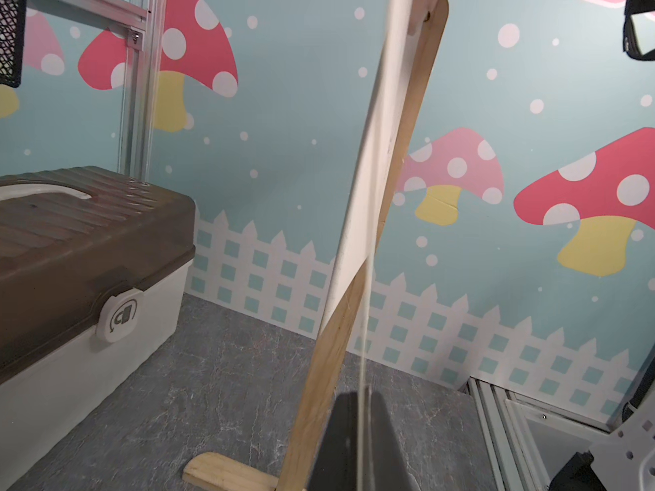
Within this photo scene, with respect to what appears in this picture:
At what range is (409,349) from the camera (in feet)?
2.165

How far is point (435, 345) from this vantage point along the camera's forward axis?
0.645 m

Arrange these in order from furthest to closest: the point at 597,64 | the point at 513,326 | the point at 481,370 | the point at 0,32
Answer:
the point at 481,370
the point at 513,326
the point at 597,64
the point at 0,32

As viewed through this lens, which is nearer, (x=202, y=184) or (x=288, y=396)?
(x=288, y=396)

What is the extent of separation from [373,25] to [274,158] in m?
0.264

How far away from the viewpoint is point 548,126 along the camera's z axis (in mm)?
485

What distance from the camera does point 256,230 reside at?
65.9 cm

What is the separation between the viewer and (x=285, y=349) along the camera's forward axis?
59.6cm

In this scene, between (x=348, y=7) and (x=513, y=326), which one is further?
(x=513, y=326)

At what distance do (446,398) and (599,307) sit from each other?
0.310 meters

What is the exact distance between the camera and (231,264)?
69.4 centimetres

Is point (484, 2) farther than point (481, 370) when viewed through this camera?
No

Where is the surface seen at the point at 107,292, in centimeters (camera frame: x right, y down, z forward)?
(-22.4, 4.4, 36.6)

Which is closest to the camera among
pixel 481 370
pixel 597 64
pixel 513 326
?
pixel 597 64

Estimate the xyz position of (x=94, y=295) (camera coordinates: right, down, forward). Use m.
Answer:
(-0.226, 0.044, 0.351)

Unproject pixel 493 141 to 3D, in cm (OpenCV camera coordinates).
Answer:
(27.0, -15.9, 51.0)

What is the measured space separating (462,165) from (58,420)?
1.946ft

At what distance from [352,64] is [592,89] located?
370 millimetres

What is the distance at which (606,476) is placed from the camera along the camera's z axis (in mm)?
310

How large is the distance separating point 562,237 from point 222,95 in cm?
63.2

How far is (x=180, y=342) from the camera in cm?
55.4

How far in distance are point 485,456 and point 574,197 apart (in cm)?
40.4

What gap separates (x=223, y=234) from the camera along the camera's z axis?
0.677 metres
